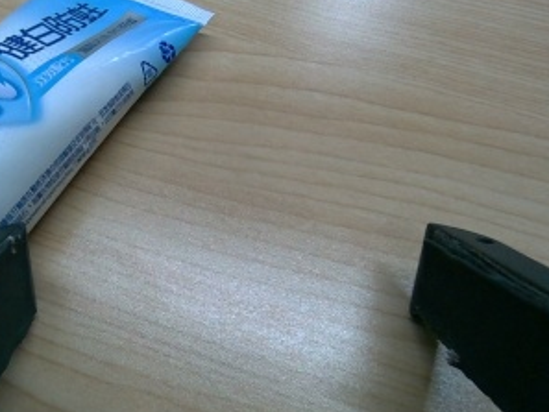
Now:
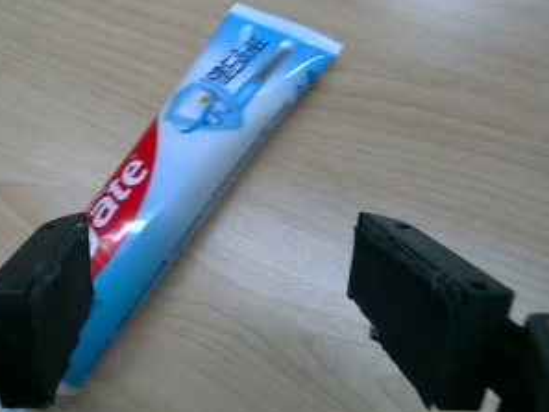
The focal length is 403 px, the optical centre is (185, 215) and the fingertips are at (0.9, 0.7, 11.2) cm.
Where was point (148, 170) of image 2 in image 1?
out of view
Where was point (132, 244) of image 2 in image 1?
out of view
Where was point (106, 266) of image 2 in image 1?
out of view
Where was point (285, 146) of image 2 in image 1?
[134, 156]
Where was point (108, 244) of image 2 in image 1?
out of view
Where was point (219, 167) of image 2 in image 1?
out of view
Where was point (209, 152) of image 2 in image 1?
out of view
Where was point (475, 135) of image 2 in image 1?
[404, 126]
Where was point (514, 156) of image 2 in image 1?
[459, 150]
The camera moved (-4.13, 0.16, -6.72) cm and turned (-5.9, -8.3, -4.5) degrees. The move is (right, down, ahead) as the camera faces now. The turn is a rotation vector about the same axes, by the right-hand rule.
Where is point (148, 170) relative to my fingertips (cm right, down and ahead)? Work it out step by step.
In image 1: out of view, so can't triangulate
Estimated depth ≈ 15.1 cm
Right of the camera = (x − centre x) × depth / focal length = (148 − 185) × 15.1 / 403 = -1.4 cm
Down from the camera = (y − centre y) × depth / focal length = (170 − 215) × 15.1 / 403 = -1.7 cm
Offset = (right, down, depth) − fingertips = (-1.4, -1.7, 15.1) − (0.9, 0.7, 11.2) = (-2.3, -2.4, 3.9) cm
Between the fingers? no
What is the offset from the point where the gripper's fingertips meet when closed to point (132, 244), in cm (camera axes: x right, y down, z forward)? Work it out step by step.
In image 1: out of view, so can't triangulate
Estimated depth ≈ 14.1 cm
Right of the camera = (x − centre x) × depth / focal length = (132 − 185) × 14.1 / 403 = -1.9 cm
Down from the camera = (y − centre y) × depth / focal length = (244 − 215) × 14.1 / 403 = 1.0 cm
Offset = (right, down, depth) − fingertips = (-1.9, 1.0, 14.1) − (0.9, 0.7, 11.2) = (-2.8, 0.3, 2.9) cm
Between the fingers? no
